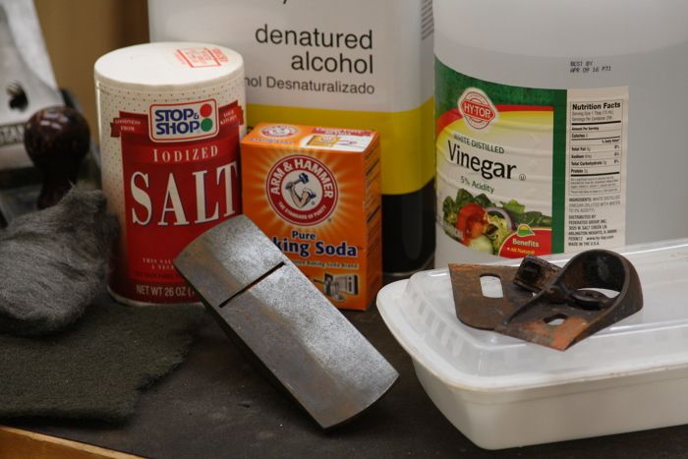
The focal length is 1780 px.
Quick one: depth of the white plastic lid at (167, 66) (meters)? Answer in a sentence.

The scene depth at the white plastic lid at (167, 66) is 0.988 metres.

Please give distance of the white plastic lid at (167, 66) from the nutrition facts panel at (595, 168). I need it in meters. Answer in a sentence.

The white plastic lid at (167, 66) and the nutrition facts panel at (595, 168) sit about 0.243 metres from each other.

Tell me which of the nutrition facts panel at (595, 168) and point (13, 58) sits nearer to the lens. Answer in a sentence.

Of the nutrition facts panel at (595, 168) and point (13, 58), the lower depth value goes to the nutrition facts panel at (595, 168).

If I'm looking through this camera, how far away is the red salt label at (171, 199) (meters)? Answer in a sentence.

Seen from the camera, the red salt label at (171, 199) lies at a depth of 0.977 metres.

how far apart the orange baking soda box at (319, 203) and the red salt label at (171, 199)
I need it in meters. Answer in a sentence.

The orange baking soda box at (319, 203) and the red salt label at (171, 199) sit about 0.082 metres from each other.

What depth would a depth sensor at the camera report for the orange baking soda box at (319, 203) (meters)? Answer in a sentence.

In this image, the depth of the orange baking soda box at (319, 203) is roughly 0.984 metres.

